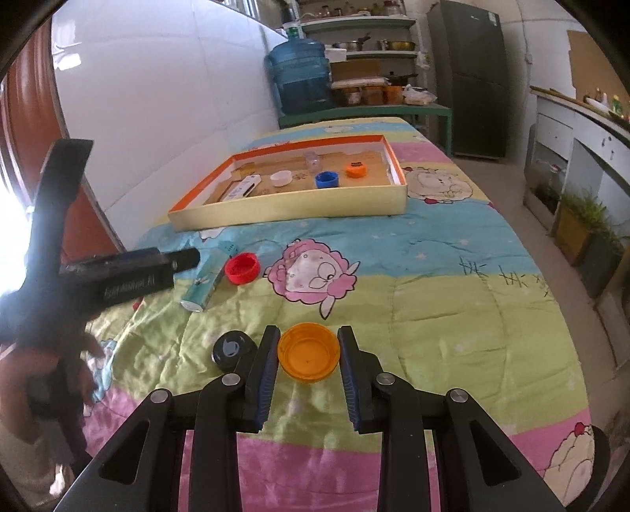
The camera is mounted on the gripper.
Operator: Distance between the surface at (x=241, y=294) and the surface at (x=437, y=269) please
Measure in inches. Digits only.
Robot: 6.3
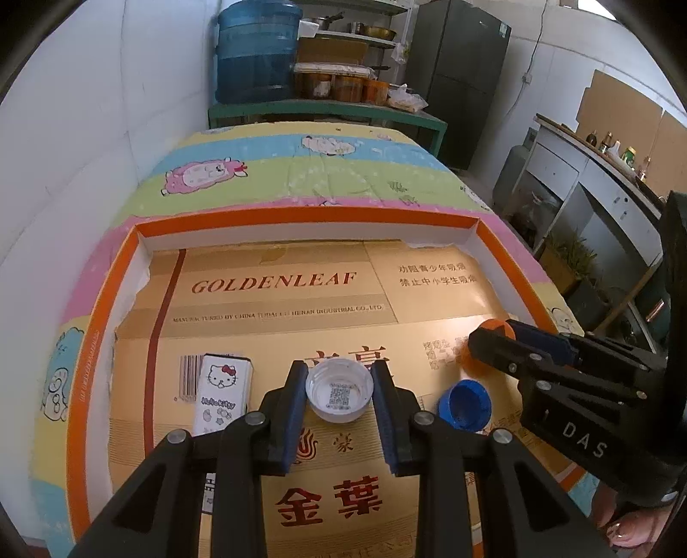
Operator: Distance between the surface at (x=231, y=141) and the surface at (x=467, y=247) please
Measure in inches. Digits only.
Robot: 16.1
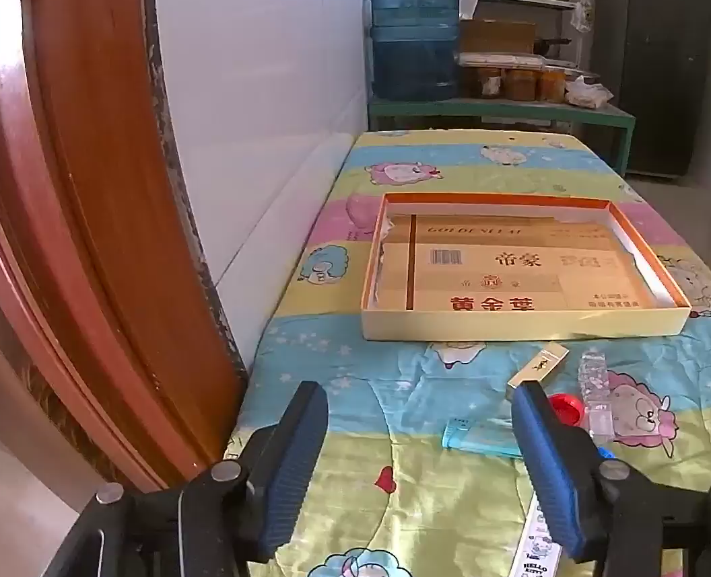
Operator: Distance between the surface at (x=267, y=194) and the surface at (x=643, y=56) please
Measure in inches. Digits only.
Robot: 84.8
